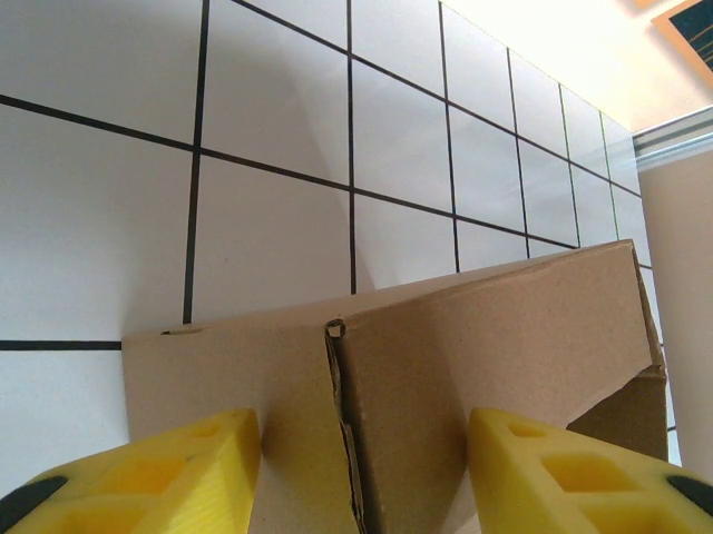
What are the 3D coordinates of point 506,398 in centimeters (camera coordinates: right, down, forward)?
(3.6, 3.1, 10.4)

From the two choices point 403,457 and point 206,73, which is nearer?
point 403,457

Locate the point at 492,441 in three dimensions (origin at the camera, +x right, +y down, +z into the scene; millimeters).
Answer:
(24, 30, 77)

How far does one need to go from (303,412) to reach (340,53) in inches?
10.89

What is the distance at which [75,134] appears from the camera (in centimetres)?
19.4

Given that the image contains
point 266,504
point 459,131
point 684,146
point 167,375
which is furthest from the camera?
point 684,146

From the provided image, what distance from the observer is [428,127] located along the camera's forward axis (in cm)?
34.4

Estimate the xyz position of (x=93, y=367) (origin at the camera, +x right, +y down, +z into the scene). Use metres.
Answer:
(-0.110, 0.041, 0.184)

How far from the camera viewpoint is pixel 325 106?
28.4cm

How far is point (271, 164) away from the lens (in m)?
0.25

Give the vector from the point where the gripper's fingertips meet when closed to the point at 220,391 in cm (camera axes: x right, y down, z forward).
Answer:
(-3.7, -0.2, 2.2)

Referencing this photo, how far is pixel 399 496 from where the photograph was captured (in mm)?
78

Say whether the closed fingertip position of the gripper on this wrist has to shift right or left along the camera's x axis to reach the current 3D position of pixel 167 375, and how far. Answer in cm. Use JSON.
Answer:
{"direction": "left", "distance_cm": 6.5}

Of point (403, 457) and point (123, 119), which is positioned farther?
point (123, 119)

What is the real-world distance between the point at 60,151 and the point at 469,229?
0.905ft

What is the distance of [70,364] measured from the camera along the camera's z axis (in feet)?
0.59

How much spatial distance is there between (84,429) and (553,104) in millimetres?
512

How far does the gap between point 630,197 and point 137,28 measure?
23.28 inches

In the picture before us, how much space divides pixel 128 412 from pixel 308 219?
0.448ft

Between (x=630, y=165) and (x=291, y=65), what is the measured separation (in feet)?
1.72

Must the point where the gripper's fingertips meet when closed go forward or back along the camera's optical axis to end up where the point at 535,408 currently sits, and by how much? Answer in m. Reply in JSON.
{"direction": "forward", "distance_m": 0.018}

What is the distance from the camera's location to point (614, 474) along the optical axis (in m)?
0.07

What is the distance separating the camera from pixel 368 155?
30.0 cm

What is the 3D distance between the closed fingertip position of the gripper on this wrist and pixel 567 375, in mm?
68

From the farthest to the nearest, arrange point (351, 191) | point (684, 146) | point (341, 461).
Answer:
point (684, 146), point (351, 191), point (341, 461)

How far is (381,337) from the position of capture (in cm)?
8.1

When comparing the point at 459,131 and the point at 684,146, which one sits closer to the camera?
the point at 459,131
